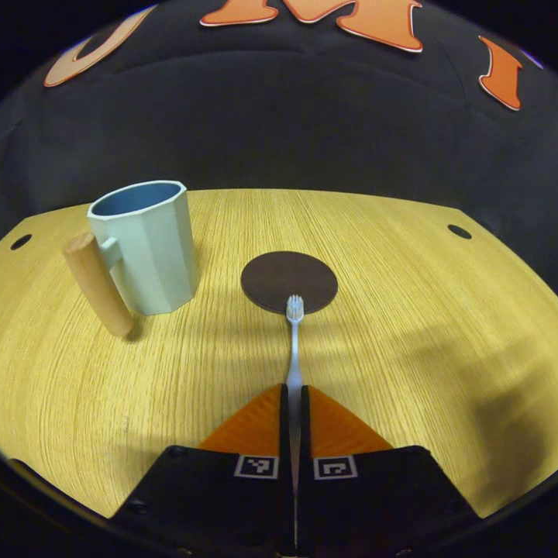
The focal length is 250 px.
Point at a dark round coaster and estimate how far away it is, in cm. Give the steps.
Position in the image: (284, 273)
Opposite edges: (241, 282), (337, 282)
Apparent size = 337 − 241 = 96 px
Actual size ≈ 9.6 cm
Distance from the camera = focal length × actual size / apparent size = 250 × 9.6 / 96 = 25.0 cm
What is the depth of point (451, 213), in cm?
47.9
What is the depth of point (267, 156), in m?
0.39
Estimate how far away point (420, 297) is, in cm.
24.4
